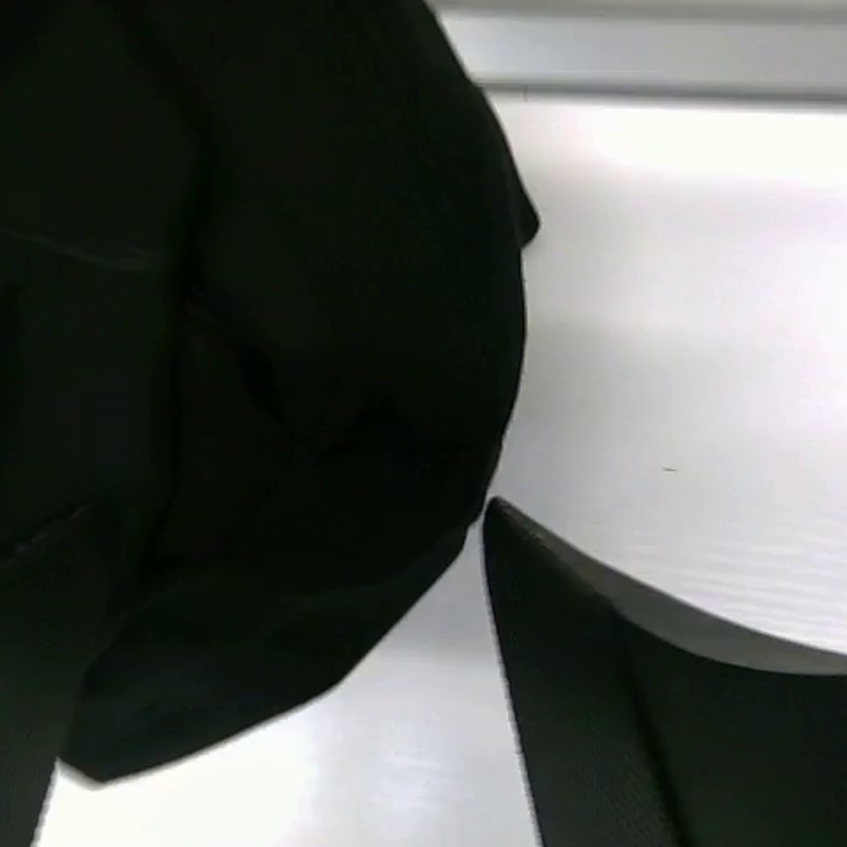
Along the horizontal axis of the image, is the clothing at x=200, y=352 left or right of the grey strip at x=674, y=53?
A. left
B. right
A
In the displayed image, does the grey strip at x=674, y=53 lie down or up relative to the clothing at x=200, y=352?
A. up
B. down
A
